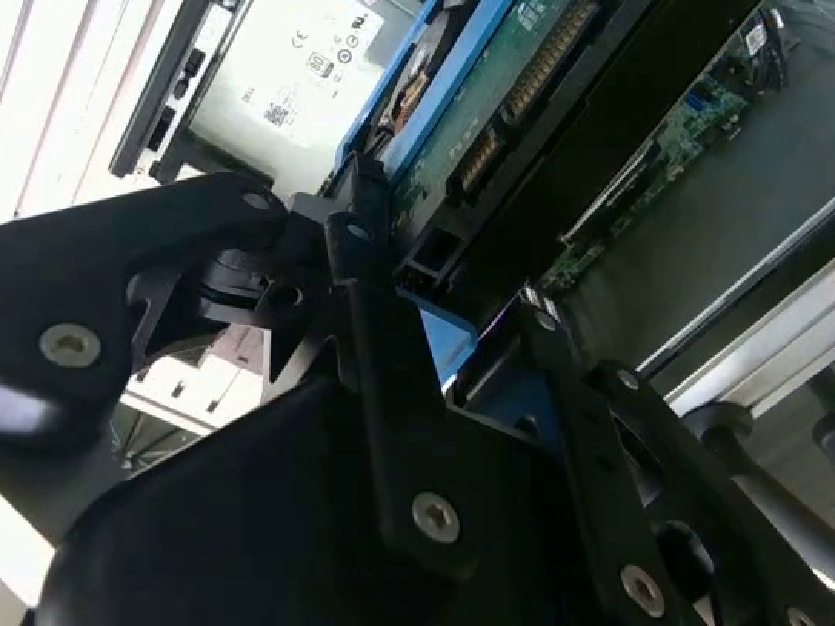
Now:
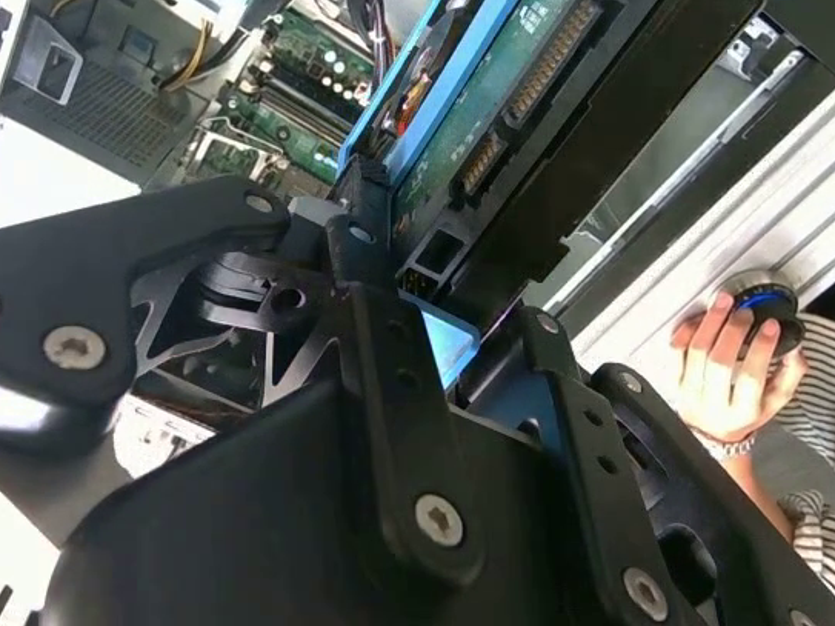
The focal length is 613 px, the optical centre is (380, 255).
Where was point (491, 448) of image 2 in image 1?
on the gripper
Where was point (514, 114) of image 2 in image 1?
moved
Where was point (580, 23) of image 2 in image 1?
moved
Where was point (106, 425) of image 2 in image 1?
on the gripper
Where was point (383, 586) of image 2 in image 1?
on the gripper
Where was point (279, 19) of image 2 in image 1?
out of view
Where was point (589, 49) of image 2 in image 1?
moved
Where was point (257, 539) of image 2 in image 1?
on the gripper
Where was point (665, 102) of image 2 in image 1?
on the gripper
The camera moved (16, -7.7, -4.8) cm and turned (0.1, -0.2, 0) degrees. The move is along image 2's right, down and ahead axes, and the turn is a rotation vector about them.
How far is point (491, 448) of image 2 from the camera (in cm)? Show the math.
Match in image 1: it moves with the camera, so can't triangulate
Estimated depth ~ 8.6 cm
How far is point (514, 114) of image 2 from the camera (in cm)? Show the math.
Match in image 1: it moved, so can't triangulate
Estimated depth ~ 11.2 cm
